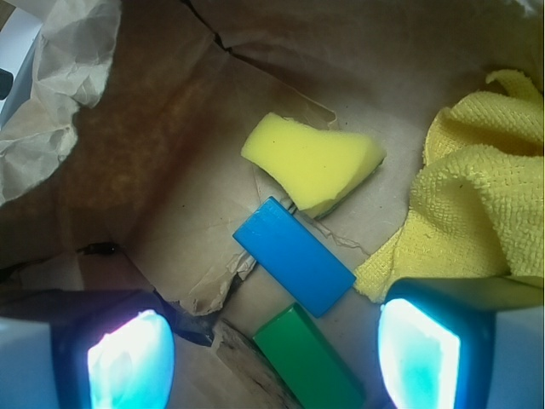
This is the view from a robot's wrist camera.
Question: How much distance separates the camera from the spot at pixel 66,25? (in centimeters) Format: JSON
Answer: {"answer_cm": 7.5}

Question: Point to a yellow sponge, then give the depth in centimeters. Format: JSON
Answer: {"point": [311, 163], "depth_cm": 12.8}

Question: Can you tell how far the blue block is from the camera? (in centimeters) Format: JSON
Answer: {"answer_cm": 14.2}

Question: The green block closer than 11 cm to the lens? Format: JSON
Answer: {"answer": false}

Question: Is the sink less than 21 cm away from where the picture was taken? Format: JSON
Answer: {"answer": null}

